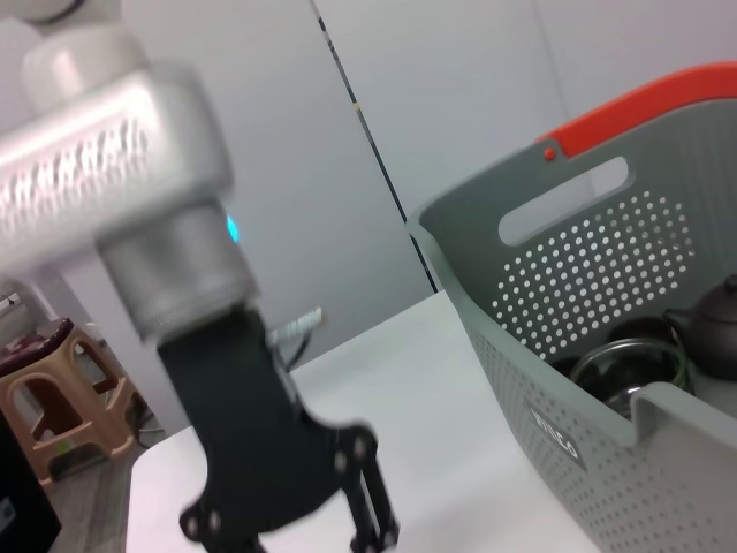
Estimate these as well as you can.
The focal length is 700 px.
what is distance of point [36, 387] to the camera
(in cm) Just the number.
246.4

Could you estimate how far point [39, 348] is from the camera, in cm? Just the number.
232.9

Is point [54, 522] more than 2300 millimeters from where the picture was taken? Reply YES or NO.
NO

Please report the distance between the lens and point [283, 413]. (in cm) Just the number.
32.3

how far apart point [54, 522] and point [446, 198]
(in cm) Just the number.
73.1

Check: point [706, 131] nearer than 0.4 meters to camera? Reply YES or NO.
NO

